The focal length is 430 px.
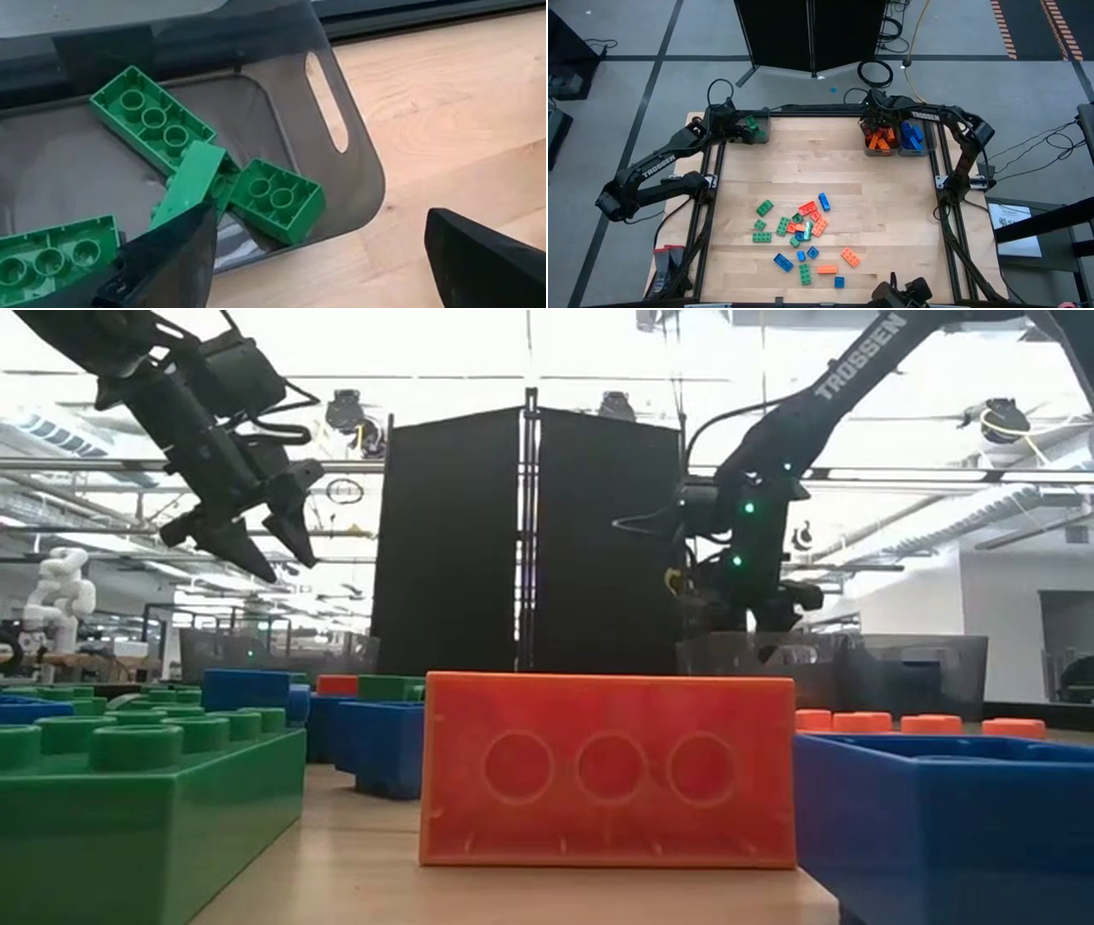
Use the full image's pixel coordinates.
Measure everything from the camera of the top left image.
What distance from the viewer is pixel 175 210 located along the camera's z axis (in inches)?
8.18

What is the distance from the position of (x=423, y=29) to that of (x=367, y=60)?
0.208 feet

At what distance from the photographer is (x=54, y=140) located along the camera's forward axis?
24.6 centimetres

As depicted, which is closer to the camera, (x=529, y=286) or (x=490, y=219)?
(x=529, y=286)

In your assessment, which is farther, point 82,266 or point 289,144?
point 289,144

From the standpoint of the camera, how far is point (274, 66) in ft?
0.913

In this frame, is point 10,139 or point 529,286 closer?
point 529,286

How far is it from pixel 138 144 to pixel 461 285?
0.190 m

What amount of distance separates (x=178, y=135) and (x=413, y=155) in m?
0.159

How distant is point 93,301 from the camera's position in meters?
0.062

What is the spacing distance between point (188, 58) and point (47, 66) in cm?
7.6

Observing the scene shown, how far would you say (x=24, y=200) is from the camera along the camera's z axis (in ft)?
0.759

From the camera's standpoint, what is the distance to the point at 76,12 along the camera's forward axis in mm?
1231

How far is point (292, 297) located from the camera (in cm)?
23.9

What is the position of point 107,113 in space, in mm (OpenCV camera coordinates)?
(-89, -22, 232)

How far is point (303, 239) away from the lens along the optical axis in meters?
0.229

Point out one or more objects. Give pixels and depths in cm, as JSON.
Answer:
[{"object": "grey bin", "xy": [351, 186], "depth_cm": 21.2}]

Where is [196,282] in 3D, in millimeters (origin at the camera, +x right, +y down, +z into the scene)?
(-16, 27, 89)
